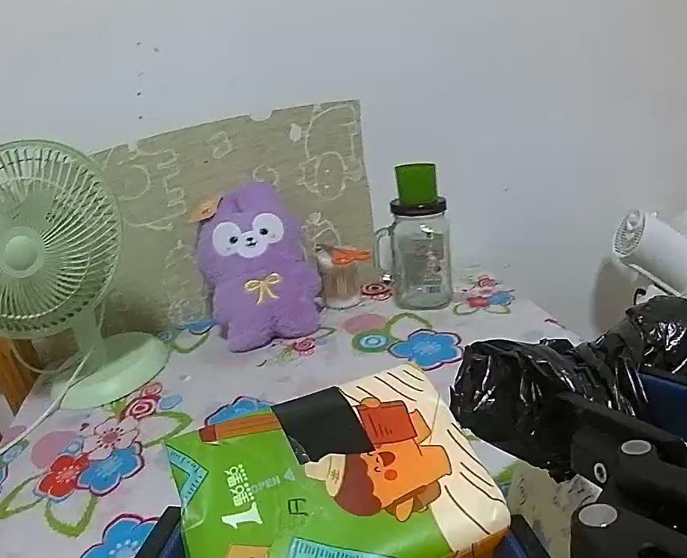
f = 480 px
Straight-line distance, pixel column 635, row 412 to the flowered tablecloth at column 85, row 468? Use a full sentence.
The vector from pixel column 635, row 412 to the flowered tablecloth at column 85, row 468 has a length of 46.3 cm.
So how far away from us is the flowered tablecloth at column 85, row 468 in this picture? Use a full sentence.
The distance between the lens and the flowered tablecloth at column 85, row 468 is 39.9 cm.
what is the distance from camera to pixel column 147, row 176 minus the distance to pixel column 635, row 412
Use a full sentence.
The front-to-back separation from pixel column 635, row 412 back to pixel column 147, row 176 is 51.4 cm.
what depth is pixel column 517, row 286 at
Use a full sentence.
The z-distance from the camera to pixel column 517, row 286 is 82.2 cm.
